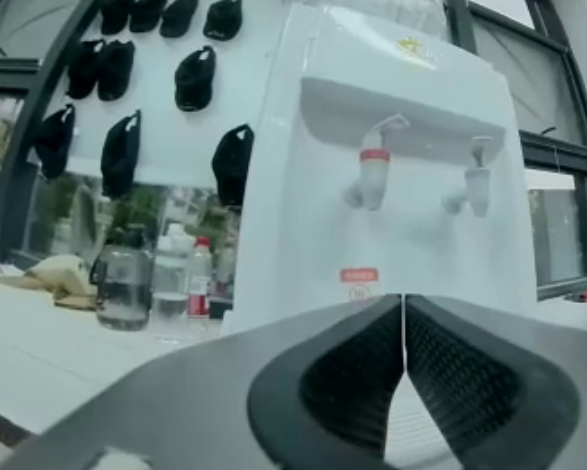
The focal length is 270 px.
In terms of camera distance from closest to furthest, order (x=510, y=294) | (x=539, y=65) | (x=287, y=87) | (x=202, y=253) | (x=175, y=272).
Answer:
1. (x=287, y=87)
2. (x=510, y=294)
3. (x=175, y=272)
4. (x=202, y=253)
5. (x=539, y=65)

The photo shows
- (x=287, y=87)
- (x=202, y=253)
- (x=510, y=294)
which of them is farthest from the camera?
(x=202, y=253)

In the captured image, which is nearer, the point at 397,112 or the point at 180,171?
the point at 397,112

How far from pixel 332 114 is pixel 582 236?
1638mm

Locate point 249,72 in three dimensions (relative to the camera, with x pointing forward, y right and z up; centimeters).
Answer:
(91.8, -19.5, 57.1)

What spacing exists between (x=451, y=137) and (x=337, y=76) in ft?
0.479

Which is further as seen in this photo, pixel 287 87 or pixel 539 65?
pixel 539 65

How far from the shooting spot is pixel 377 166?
0.195 m

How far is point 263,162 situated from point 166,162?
0.826 m

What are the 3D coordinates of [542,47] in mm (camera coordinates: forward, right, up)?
(873, 1405, 1071)

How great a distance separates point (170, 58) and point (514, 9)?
205.0 cm

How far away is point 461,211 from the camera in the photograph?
0.251 metres

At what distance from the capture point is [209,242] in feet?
3.050

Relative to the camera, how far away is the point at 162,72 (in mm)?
924

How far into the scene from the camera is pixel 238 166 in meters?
0.827

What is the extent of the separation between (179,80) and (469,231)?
97.8 cm

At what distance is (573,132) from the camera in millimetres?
857

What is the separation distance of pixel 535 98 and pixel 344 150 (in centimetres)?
141.0

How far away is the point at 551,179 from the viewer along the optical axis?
932mm

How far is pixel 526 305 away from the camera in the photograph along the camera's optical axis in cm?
22.4

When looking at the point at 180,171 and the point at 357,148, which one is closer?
the point at 357,148

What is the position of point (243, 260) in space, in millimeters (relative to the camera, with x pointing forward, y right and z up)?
(203, -34, -18)

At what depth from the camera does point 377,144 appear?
19.6cm
